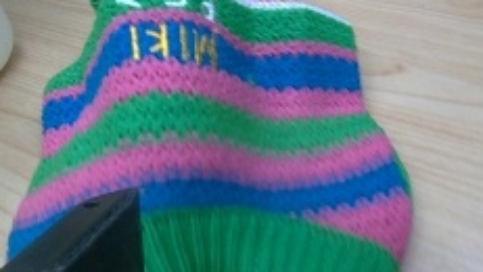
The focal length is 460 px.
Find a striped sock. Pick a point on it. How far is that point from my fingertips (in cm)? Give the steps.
Where the fingertips would meet: at (313, 220), depth ≈ 11.2 cm
Striped sock: at (222, 168), depth ≈ 14.8 cm
Forward = object depth − fingertip depth = 14.8 − 11.2 = 3.6 cm
Right of the fingertips ≈ -2.7 cm
Down from the fingertips ≈ -1.5 cm
Straight-line distance = √(forward² + right² + down²) = √(3.6² + (-2.7)² + (-1.5)²) = 4.7 cm
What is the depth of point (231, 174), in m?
0.150
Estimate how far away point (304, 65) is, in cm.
18.4
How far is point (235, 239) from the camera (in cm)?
14.3
